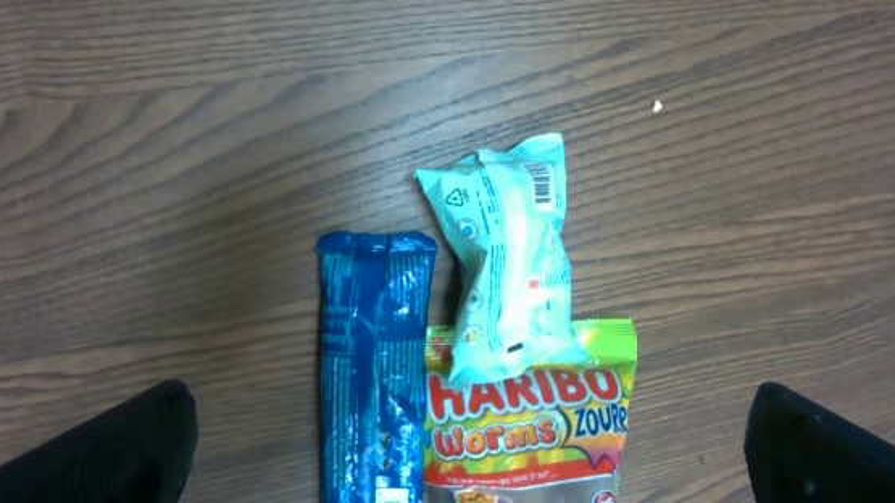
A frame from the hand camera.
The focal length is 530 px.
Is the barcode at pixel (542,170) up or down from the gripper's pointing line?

Down.

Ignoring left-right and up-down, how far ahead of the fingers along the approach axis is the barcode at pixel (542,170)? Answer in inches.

7.5 in.

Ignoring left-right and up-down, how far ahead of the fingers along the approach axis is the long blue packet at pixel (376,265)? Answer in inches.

6.4 in.

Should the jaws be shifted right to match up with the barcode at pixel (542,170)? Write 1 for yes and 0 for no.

1

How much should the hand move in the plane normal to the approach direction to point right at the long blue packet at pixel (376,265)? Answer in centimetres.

Left: 4.5 cm, then down: 6.5 cm.

